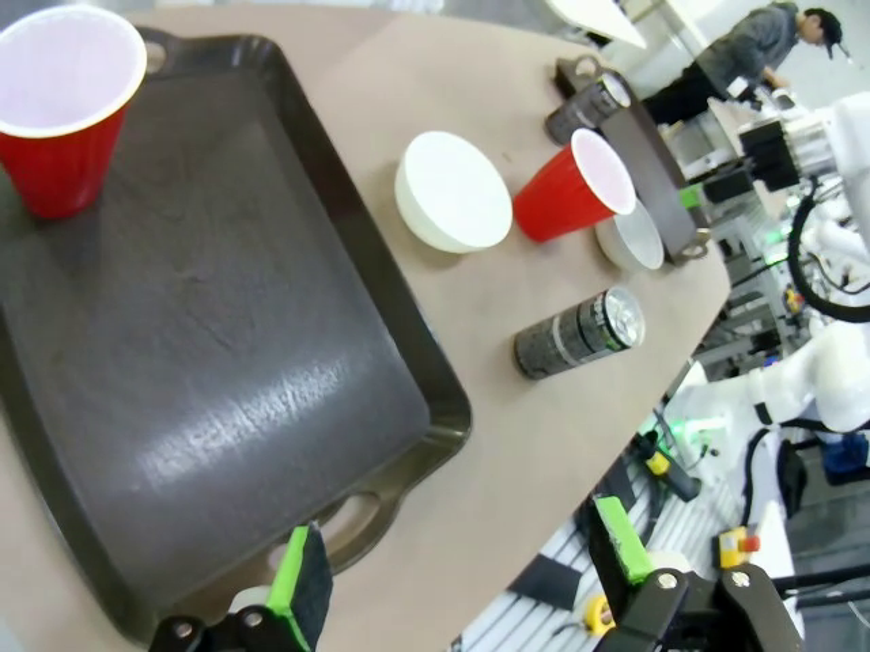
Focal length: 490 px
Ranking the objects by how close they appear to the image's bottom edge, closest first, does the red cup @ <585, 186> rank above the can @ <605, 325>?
no

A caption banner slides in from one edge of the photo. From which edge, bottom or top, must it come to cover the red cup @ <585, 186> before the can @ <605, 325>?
top

